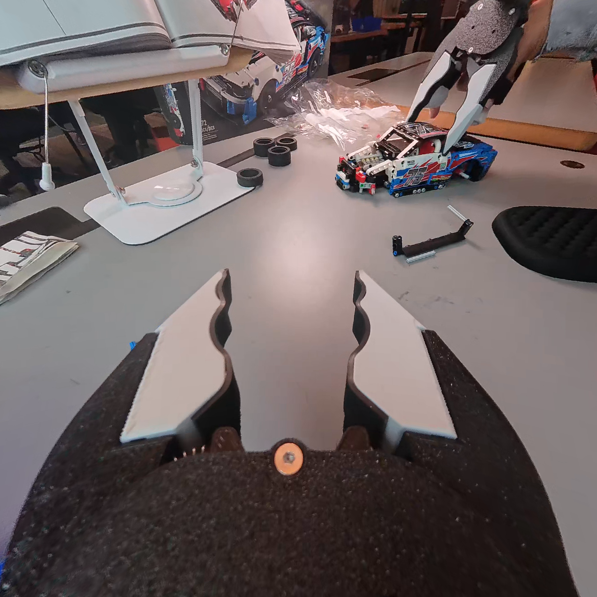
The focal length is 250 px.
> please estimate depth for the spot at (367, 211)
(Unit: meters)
Estimated at 0.365m.
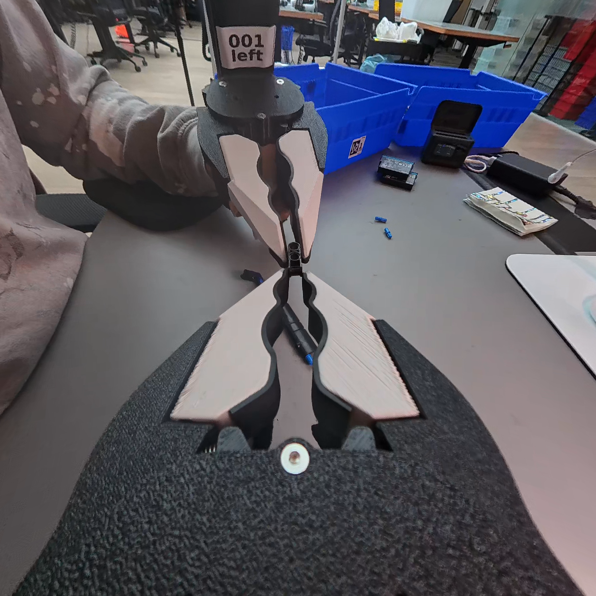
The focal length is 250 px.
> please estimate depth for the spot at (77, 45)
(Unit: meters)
Estimated at 3.507m.
